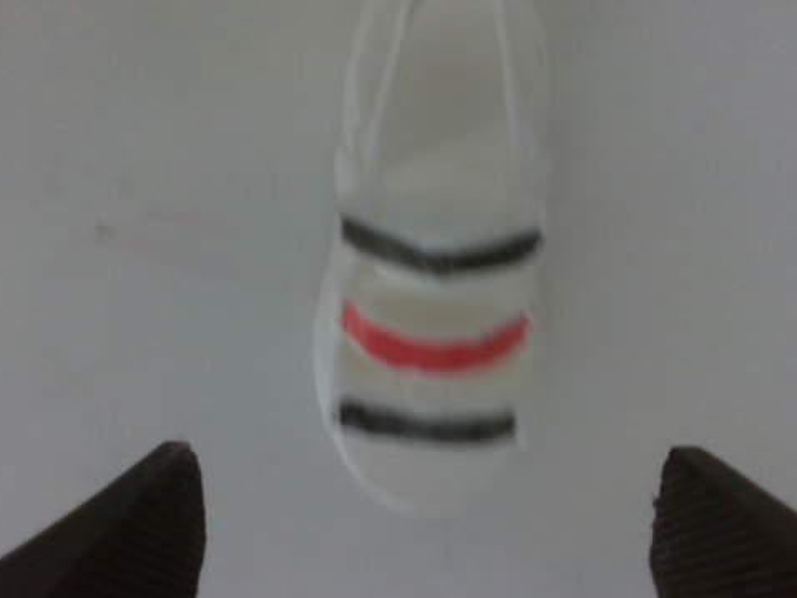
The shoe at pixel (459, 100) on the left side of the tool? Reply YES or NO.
NO.

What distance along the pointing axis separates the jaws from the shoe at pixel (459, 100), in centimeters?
9.0 centimeters.

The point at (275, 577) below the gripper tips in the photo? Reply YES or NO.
YES.

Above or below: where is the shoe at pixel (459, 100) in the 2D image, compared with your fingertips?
Above.

